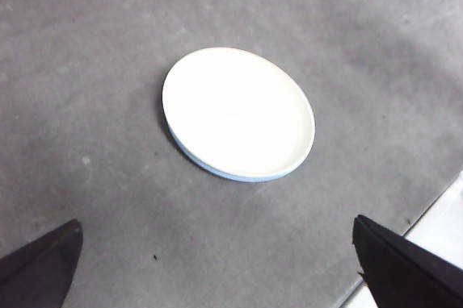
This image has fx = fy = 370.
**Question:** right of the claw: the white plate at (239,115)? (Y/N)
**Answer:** Y

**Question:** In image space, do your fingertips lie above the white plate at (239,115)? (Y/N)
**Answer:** N

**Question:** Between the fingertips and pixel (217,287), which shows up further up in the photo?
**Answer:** the fingertips

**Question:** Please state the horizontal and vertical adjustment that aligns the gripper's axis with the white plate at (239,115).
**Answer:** right 3 centimetres, then down 7 centimetres

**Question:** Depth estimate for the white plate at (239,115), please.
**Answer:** approx. 49 centimetres

